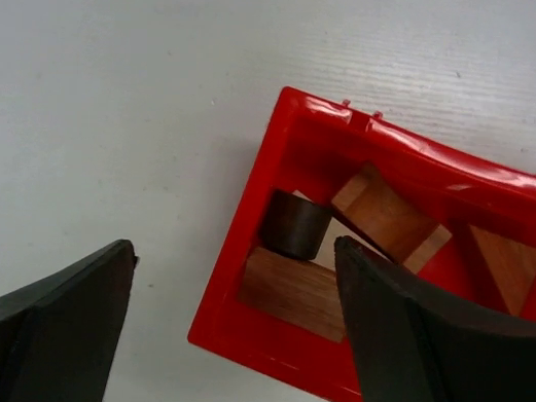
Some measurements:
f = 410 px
<question>To carry the dark cylinder at [293, 226] over to the square tan block at [385, 216], should the arm head toward the right side of the frame? Format: JSON</question>
<answer>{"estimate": "yes"}</answer>
<question>In which direction, left or right, would the square tan block at [385, 216] travel across the frame if it were taken away from the middle? Format: JSON</question>
<answer>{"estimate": "right"}</answer>
